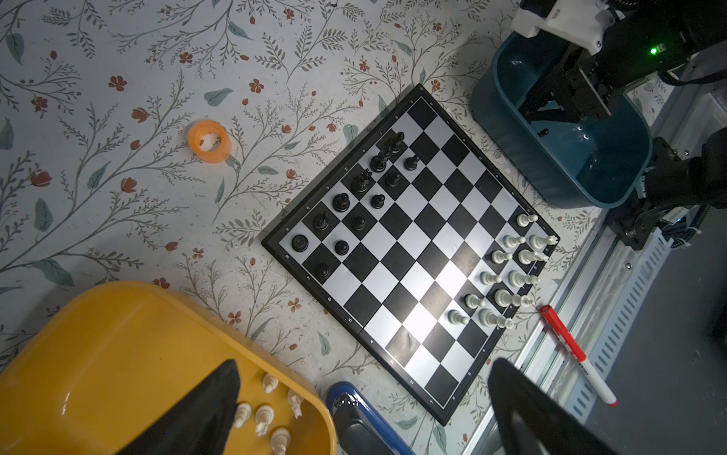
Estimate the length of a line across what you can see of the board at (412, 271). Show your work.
Actual size ≈ 27.9 cm
Opposite edges: (351, 333), (505, 179)
Apparent size = sqrt((505 - 351)^2 + (333 - 179)^2) = 218 px
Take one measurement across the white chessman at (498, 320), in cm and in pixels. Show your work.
Actual size ≈ 4.0 cm
Opposite edges: (479, 315), (514, 324)
Apparent size = sqrt((514 - 479)^2 + (324 - 315)^2) = 36 px
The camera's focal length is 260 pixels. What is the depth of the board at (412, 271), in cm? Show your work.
Distance from the camera = focal length * actual size / apparent size = 260 * 27.9 / 218 = 33.3 cm
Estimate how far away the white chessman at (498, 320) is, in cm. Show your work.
Distance from the camera = focal length * actual size / apparent size = 260 * 4.0 / 36 = 28.9 cm
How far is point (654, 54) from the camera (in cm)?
22.7
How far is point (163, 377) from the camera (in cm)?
24.9
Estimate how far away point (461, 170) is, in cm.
33.9
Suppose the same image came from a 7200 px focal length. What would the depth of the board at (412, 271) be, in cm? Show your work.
Distance from the camera = focal length * actual size / apparent size = 7200 * 27.9 / 218 = 921.5 cm
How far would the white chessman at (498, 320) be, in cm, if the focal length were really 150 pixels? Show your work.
Distance from the camera = focal length * actual size / apparent size = 150 * 4.0 / 36 = 16.7 cm
